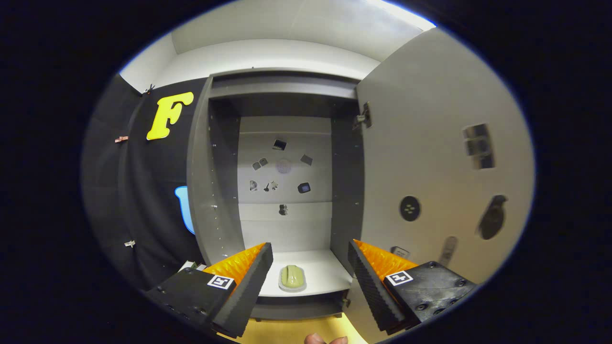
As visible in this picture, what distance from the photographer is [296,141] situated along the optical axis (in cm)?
52.7

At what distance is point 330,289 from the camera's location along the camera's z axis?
30.5 centimetres

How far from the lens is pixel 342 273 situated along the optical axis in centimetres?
38.0

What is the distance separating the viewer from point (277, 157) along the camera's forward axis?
1.708ft

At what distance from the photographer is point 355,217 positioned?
36.1 centimetres

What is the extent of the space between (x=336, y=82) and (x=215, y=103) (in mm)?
296

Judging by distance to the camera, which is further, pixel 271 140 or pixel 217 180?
pixel 271 140

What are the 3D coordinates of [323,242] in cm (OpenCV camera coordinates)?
(5.2, 28.3, 55.4)

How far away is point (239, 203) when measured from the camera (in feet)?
1.646

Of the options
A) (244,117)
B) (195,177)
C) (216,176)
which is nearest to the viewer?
(195,177)

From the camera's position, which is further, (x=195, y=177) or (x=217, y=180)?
(x=217, y=180)

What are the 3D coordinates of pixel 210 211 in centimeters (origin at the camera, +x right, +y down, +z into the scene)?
(-22.2, 8.5, 29.2)

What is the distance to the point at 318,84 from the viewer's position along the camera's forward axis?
294 millimetres

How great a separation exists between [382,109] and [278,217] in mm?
480

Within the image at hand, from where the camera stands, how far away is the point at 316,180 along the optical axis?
54.5 cm

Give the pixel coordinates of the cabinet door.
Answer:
[430,158]

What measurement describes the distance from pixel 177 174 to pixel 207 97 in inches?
19.37

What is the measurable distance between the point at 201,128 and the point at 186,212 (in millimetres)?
530
